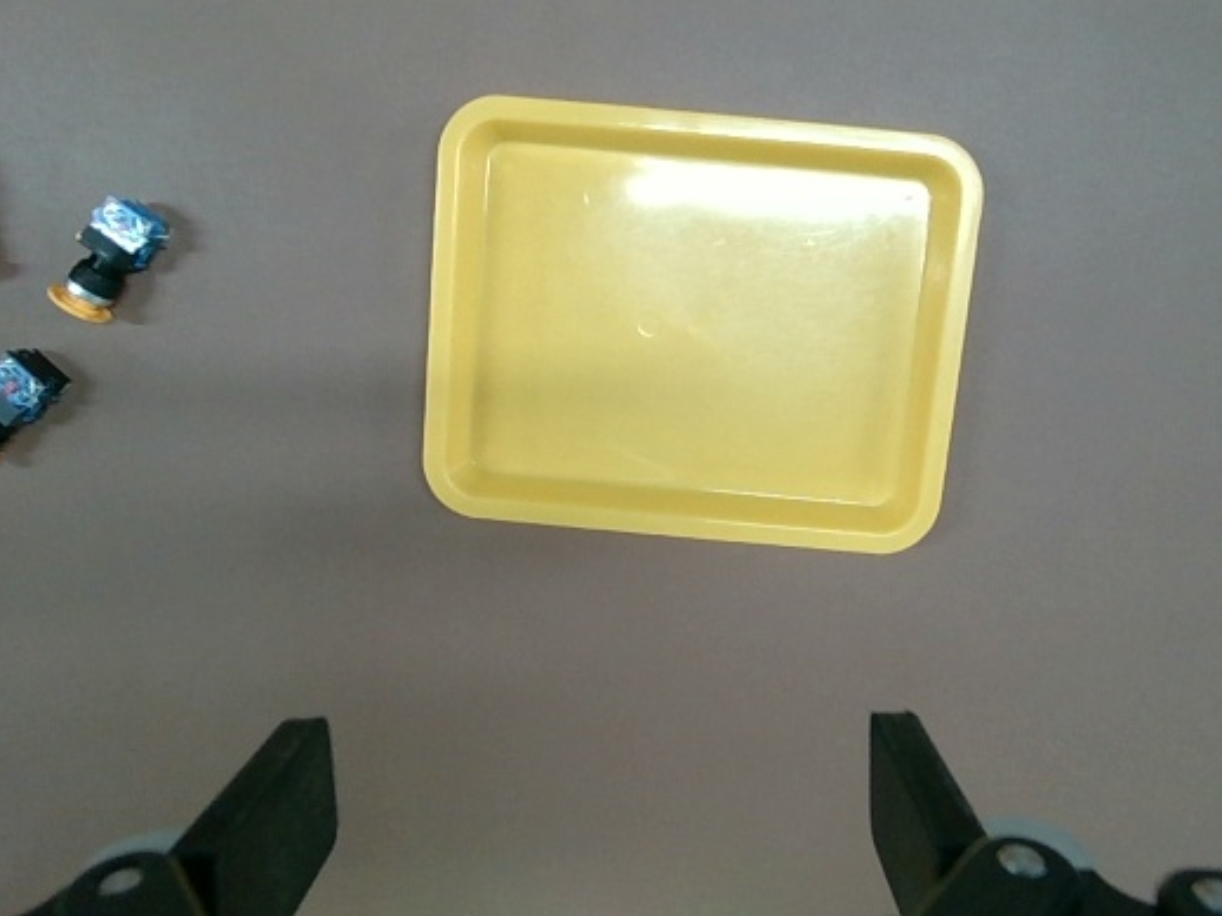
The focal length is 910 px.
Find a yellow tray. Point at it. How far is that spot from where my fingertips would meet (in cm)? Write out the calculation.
Where the fingertips would meet: at (602, 731), depth: about 16.4 cm
Yellow tray: at (700, 314), depth: about 59.5 cm
Forward = object depth - fingertip depth = 59.5 - 16.4 = 43.1 cm
Right of the fingertips: about 3.6 cm
Down from the fingertips: about -11.5 cm
Straight-line distance = sqrt(forward^2 + right^2 + down^2) = sqrt(43.1^2 + 3.6^2 + (-11.5)^2) = 44.8 cm
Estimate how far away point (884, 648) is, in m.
0.63
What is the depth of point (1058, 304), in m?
0.59
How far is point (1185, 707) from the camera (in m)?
0.63
